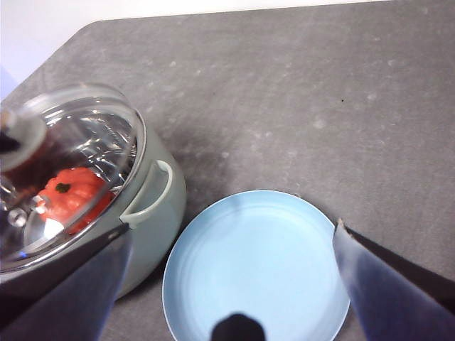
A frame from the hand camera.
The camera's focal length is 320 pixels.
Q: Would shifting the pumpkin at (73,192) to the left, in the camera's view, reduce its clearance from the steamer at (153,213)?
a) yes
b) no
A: b
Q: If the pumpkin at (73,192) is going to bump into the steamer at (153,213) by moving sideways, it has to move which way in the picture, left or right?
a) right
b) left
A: a
